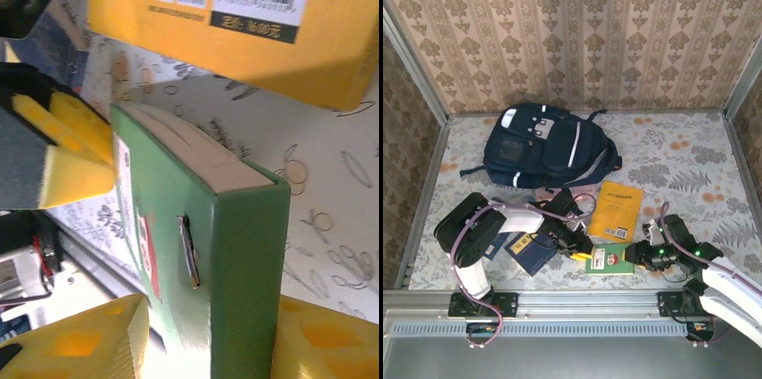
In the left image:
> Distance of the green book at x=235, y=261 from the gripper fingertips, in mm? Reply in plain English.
Straight-line range from the fingertips to the green book at x=235, y=261: 40 mm.
